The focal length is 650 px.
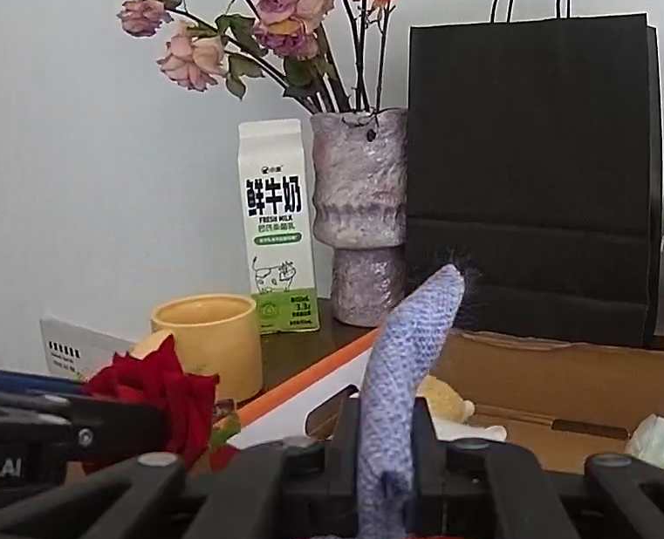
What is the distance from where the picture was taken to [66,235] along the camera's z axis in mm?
1238

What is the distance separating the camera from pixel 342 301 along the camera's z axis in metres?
0.74

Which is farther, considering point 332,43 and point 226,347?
point 332,43

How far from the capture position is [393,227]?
69.0 cm

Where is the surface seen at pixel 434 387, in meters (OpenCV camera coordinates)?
(0.069, 0.080, 0.432)

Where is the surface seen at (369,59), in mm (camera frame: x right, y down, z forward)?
(43, -252, 753)

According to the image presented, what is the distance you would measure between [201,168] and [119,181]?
8.37 inches

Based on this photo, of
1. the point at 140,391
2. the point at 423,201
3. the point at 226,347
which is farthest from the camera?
the point at 423,201

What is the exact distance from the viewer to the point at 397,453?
4.11 inches

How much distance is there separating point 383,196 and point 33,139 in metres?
0.91

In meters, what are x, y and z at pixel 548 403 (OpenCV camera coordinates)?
(0.162, 0.102, 0.463)

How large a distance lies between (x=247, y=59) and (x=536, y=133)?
0.32 m

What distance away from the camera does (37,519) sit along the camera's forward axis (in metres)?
0.07

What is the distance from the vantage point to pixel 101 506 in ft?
0.26

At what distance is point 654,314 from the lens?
1.847 feet

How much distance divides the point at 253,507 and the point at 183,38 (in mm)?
645

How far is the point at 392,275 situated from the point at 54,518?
65.3 centimetres

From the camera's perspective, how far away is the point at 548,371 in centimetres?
45.7

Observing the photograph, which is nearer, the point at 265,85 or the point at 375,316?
the point at 375,316

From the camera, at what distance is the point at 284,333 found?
2.383 ft

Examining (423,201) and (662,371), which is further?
(423,201)

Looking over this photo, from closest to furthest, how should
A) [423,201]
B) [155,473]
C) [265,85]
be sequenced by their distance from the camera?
[155,473], [423,201], [265,85]

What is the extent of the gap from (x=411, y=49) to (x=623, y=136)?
9.26 inches
